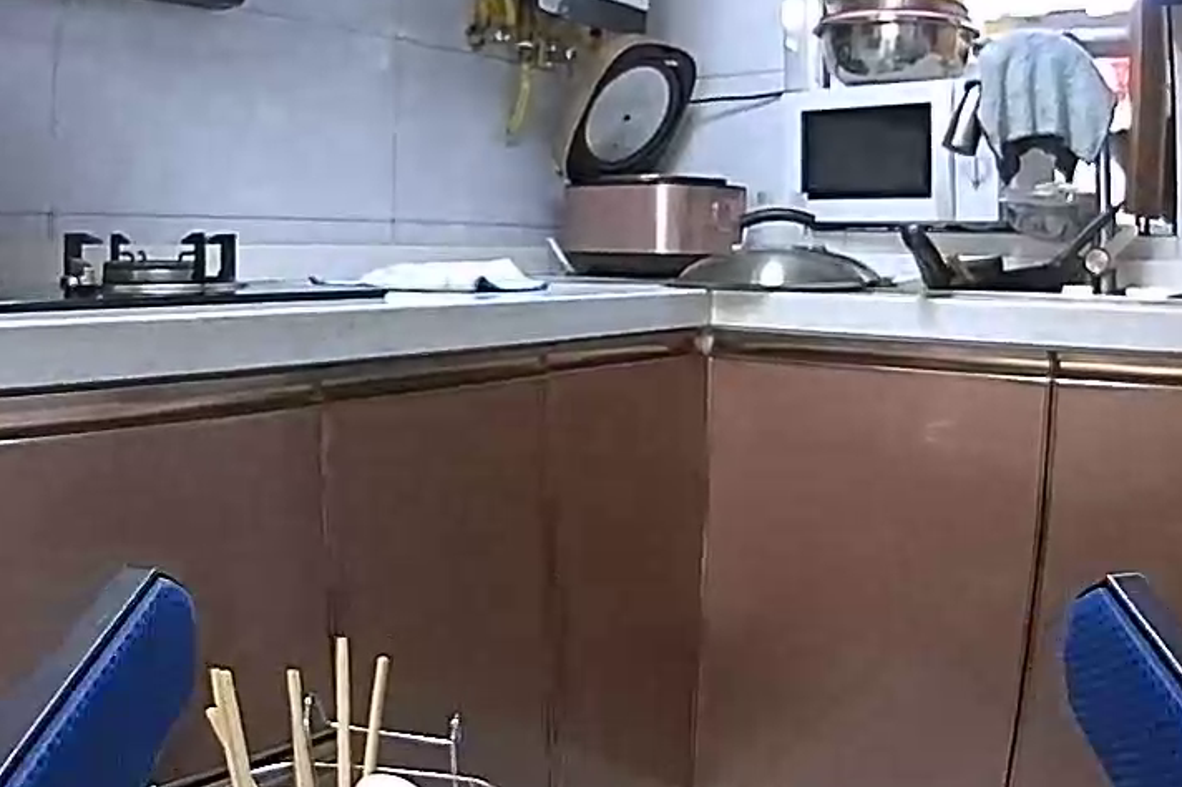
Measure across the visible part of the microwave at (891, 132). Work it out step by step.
Actual size ~ 24.5 cm
Opposite edges: (890, 83), (893, 224)
Apparent size = sqrt((893 - 890)**2 + (224 - 83)**2) = 141 px
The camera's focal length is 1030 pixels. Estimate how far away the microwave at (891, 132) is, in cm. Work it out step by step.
Distance = focal length * actual size / apparent size = 1030 * 24.5 / 141 = 179.0 cm
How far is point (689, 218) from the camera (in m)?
1.705
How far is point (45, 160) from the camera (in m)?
1.133
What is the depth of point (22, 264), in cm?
111.4
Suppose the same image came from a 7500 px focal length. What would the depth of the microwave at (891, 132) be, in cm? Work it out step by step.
Distance = focal length * actual size / apparent size = 7500 * 24.5 / 141 = 1303.2 cm
